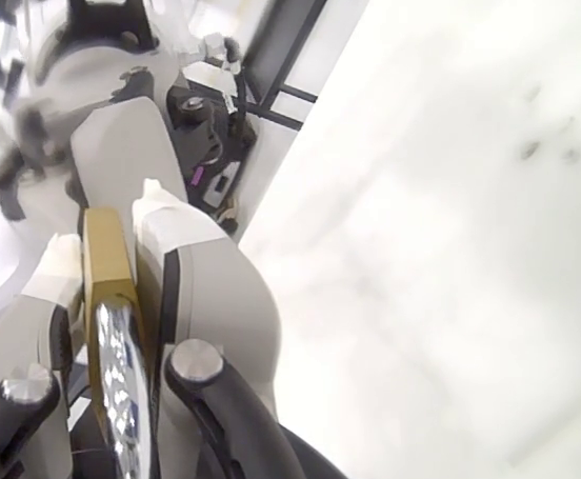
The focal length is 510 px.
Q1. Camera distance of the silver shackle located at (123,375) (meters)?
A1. Maybe 0.087 m.

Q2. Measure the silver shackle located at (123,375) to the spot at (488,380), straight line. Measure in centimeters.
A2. That's roughly 22.7 cm.

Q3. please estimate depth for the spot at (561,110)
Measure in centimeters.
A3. 28.9 cm.

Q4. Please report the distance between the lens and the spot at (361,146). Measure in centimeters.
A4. About 44.5 cm.

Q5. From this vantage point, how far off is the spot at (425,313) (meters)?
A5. Close to 0.323 m.

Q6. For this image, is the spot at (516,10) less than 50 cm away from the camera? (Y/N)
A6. Y

